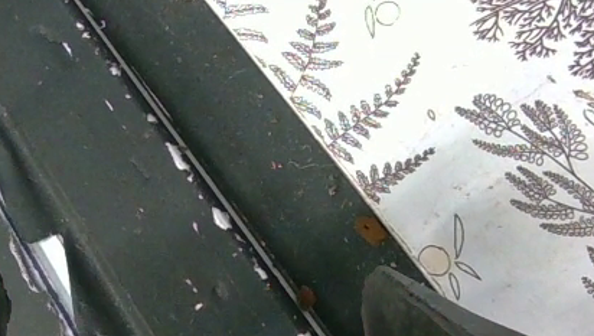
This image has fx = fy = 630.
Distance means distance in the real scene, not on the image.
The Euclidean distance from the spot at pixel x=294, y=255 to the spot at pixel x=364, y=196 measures 2.6 cm.
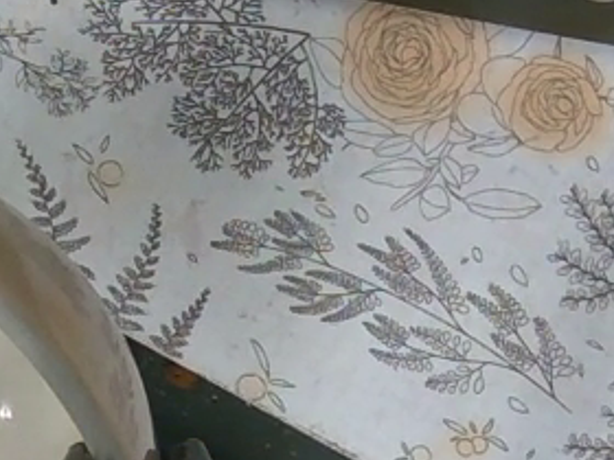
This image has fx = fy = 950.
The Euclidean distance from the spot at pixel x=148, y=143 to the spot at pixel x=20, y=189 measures 3.9 cm.
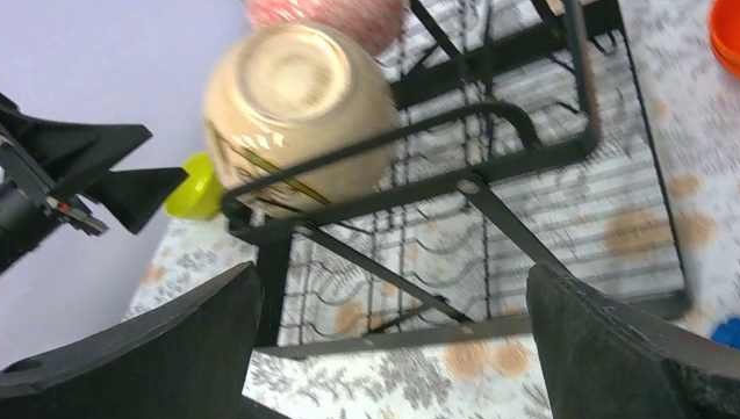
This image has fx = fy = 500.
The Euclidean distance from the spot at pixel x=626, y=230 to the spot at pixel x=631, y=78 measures 15.5 cm.
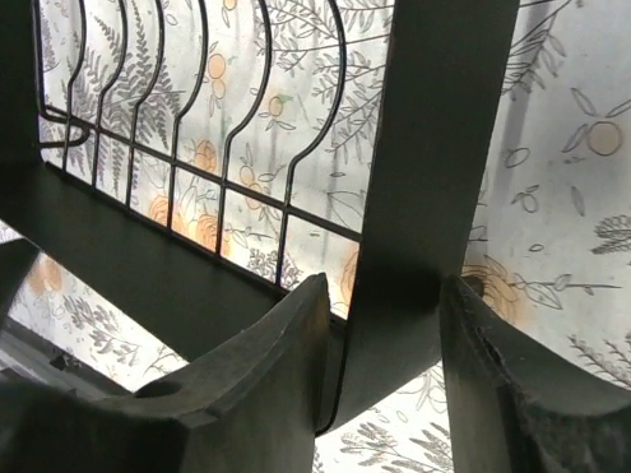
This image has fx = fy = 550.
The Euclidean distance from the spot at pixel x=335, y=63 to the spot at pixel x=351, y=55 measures 0.8 cm.
